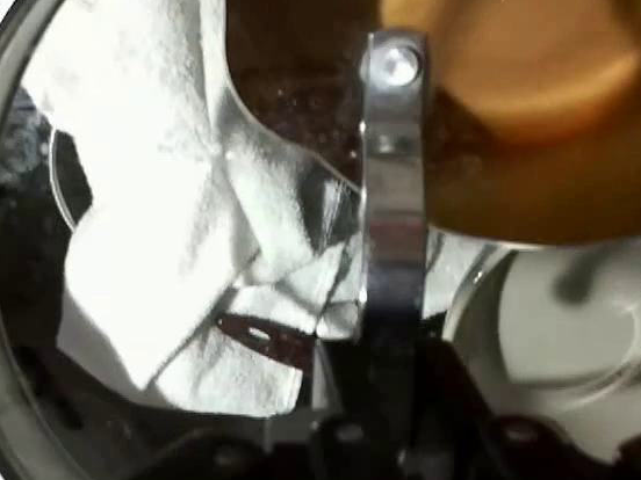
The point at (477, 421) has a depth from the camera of 14 centimetres.
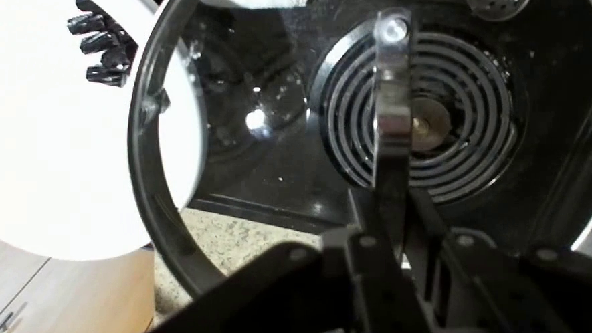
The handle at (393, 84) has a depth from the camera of 15 centimetres.
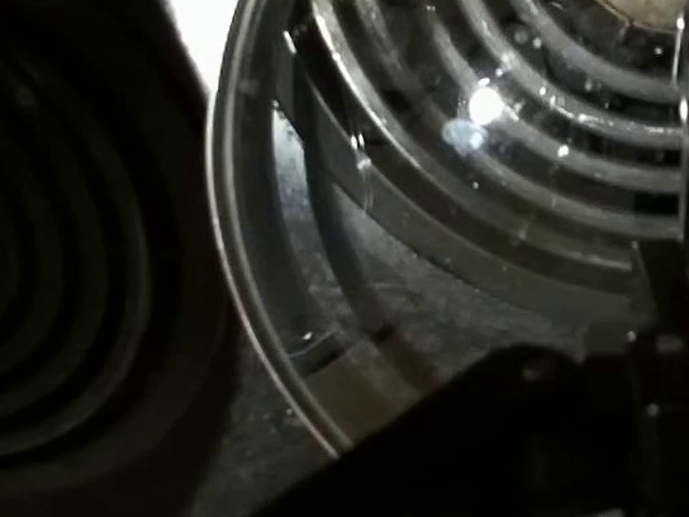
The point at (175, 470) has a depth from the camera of 31 centimetres.
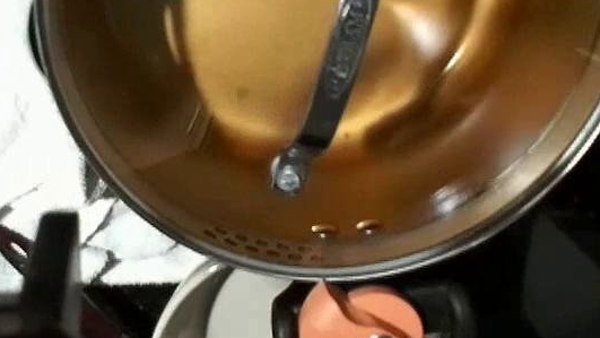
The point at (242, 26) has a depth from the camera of 44 centimetres.
